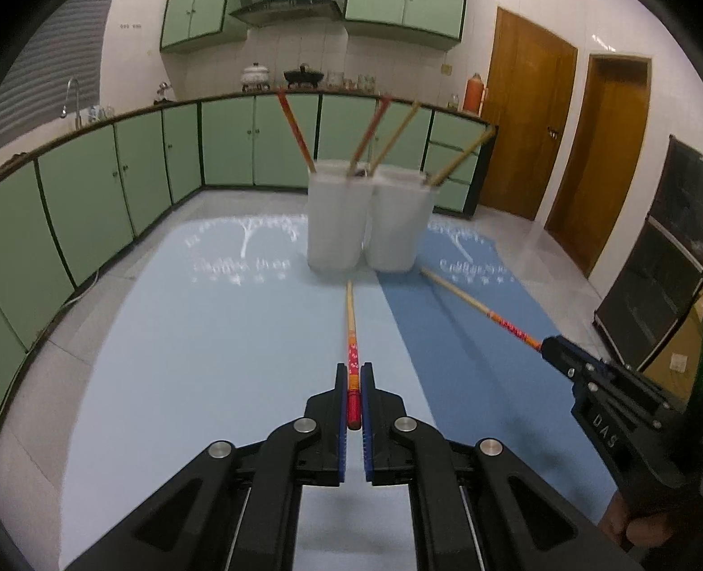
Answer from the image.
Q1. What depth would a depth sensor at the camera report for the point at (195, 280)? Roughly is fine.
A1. The camera is 1ft from the point at (195, 280).

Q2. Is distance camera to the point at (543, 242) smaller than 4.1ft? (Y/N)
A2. N

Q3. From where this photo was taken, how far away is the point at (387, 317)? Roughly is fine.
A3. The depth is 1ft.

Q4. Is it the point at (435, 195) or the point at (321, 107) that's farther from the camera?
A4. The point at (321, 107) sits farther back.

